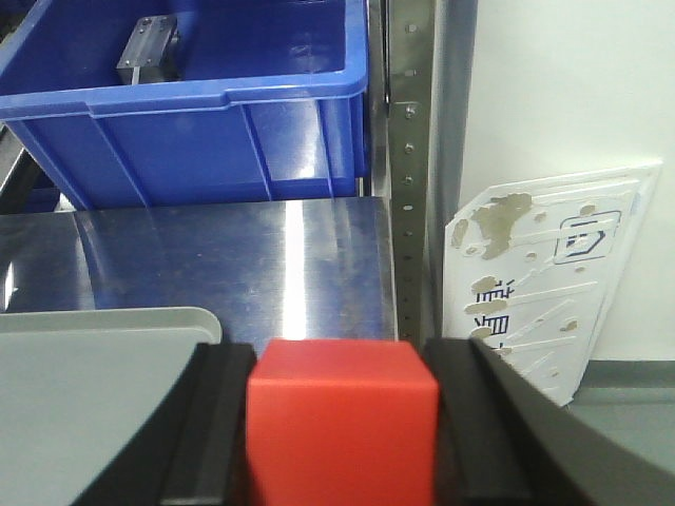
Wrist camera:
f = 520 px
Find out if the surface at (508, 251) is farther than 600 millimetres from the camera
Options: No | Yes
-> Yes
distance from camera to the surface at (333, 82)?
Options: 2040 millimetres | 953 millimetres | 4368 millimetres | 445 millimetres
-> 445 millimetres
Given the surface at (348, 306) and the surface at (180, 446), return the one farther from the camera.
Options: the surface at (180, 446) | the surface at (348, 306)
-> the surface at (348, 306)
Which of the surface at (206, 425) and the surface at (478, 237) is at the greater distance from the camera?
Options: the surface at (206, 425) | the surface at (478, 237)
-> the surface at (478, 237)
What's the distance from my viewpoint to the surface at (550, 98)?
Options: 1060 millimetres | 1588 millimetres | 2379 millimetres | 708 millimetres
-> 708 millimetres
